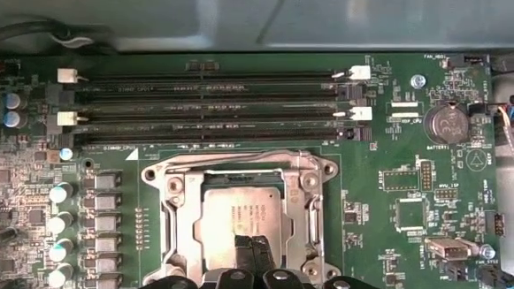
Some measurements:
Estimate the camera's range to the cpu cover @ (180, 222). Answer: Somewhere near 175 millimetres.
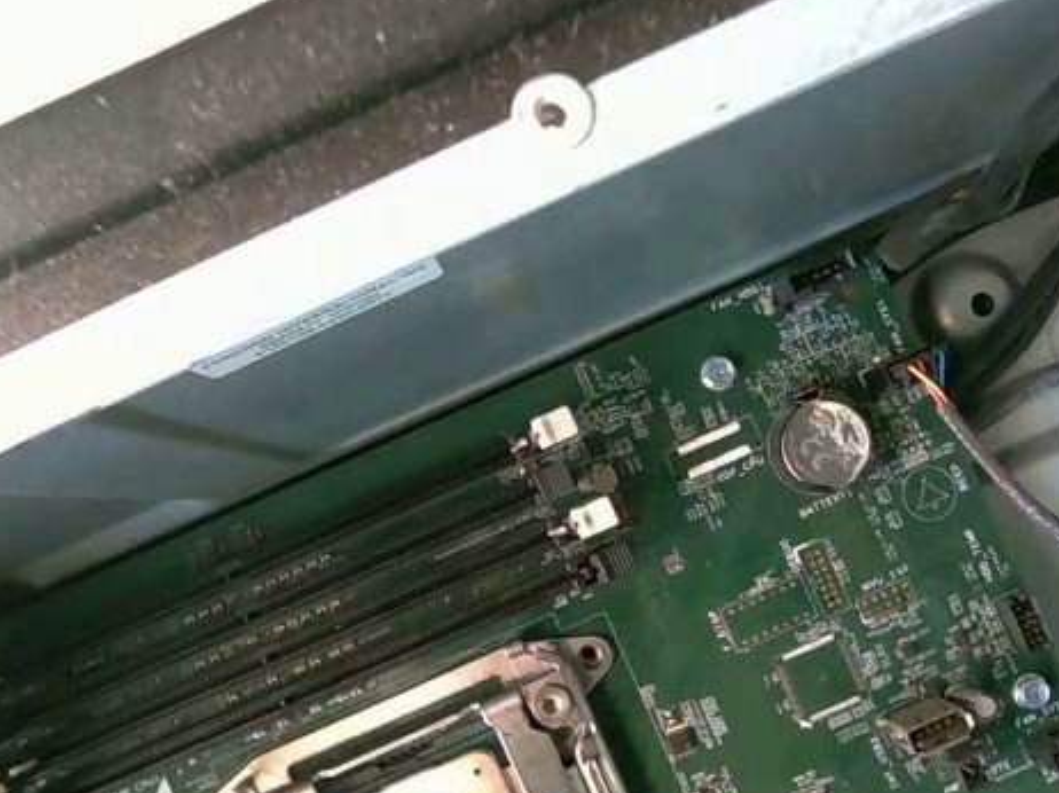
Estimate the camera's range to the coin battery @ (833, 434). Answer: Somewhere near 198 millimetres.
